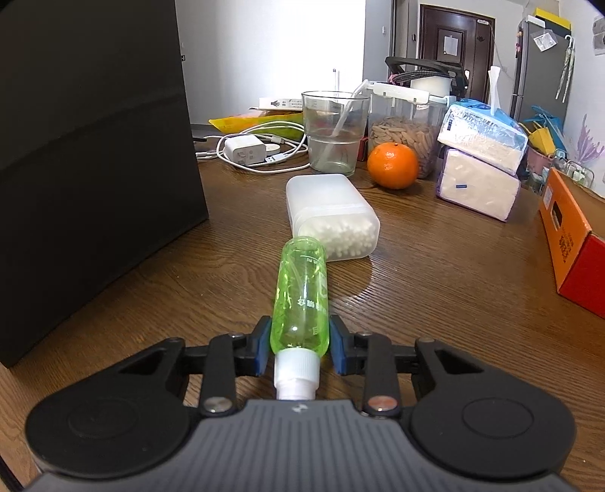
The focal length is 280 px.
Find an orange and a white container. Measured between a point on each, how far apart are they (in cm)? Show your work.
Orange: pixel (393, 168), depth ≈ 30.5 cm
White container: pixel (326, 209), depth ≈ 21.3 cm
Difference in the image plane ≈ 10.9 cm
Depth difference = 30.5 − 21.3 = 9.2 cm
Distance = √(difference in the image plane² + depth difference²) = √(10.9² + 9.2²) = 14.3 cm
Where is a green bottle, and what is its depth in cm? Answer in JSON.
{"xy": [299, 327], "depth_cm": 12.8}
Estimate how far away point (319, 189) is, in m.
0.235
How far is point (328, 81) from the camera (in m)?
2.307
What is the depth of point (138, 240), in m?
0.213
